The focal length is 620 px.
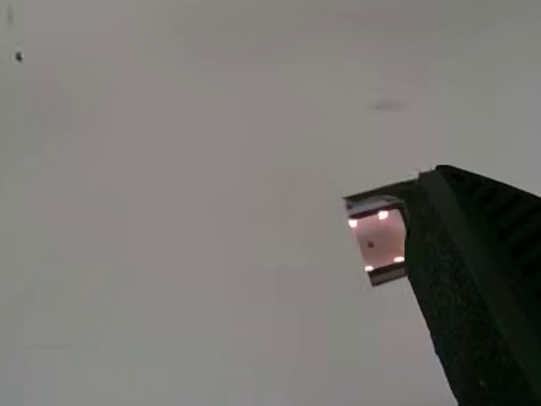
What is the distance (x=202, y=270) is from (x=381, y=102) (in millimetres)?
173

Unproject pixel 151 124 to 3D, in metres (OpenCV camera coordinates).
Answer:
(-0.080, -0.053, 0.409)

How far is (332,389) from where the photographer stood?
1.284 feet

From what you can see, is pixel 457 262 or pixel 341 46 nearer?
pixel 457 262

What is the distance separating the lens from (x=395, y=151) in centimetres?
43.4

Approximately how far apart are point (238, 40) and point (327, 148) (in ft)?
0.327

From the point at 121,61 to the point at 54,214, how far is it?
114 mm

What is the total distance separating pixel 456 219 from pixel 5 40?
0.387 metres

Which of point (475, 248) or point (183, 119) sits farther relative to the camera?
point (183, 119)

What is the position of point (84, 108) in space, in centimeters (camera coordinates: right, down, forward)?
(-12.4, -6.3, 40.4)

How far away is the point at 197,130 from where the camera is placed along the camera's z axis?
0.413 metres

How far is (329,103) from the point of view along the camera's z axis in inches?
17.09

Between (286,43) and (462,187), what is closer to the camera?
(462,187)

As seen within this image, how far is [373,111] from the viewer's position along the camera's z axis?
43.8 cm

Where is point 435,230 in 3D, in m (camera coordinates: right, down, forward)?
(0.027, 0.004, 0.104)

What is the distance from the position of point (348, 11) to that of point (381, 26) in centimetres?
2.7

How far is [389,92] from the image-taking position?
44.4 centimetres

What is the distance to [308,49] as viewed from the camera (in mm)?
441

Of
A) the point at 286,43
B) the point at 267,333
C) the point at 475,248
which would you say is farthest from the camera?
the point at 286,43

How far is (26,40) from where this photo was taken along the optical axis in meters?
0.407

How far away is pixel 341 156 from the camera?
427mm

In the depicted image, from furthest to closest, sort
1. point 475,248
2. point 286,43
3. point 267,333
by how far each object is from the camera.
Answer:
point 286,43, point 267,333, point 475,248

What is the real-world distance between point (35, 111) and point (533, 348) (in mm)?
378
